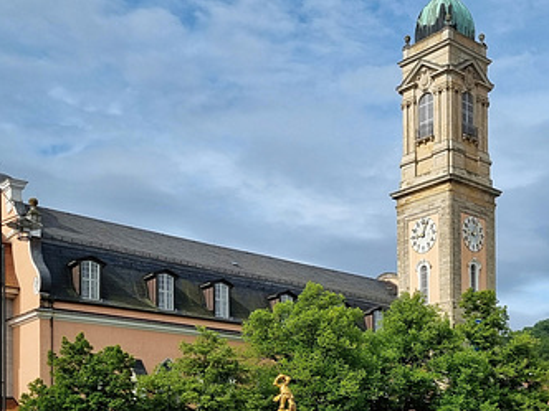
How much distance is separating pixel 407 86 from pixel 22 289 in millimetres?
32597

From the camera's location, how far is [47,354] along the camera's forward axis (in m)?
52.9

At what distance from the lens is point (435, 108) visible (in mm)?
73184

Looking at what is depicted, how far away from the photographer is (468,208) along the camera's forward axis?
7232cm

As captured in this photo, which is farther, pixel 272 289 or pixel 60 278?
pixel 272 289

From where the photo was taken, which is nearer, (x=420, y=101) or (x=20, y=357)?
(x=20, y=357)

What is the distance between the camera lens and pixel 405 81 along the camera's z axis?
75796 millimetres

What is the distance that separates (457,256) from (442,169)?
6.30 m

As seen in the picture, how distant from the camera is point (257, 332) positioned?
52.1 meters

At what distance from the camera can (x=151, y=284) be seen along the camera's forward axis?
2447 inches

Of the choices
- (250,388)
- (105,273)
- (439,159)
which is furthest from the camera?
(439,159)

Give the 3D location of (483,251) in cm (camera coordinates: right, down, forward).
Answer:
(1506, 334, 7320)

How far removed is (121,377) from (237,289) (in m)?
20.3

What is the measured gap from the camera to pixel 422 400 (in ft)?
174

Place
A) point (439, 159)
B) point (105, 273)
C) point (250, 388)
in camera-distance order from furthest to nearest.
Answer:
point (439, 159)
point (105, 273)
point (250, 388)

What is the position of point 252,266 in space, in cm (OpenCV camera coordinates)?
(-155, 431, 7265)

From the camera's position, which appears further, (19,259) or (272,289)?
(272,289)

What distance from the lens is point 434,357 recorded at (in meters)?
54.6

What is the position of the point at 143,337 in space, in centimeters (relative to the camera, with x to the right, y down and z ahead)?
(-755, 762, 5984)

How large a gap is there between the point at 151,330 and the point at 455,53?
30366 millimetres

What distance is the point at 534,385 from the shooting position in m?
55.6

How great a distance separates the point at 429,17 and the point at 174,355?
3249 cm

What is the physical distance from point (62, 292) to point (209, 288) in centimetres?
1112
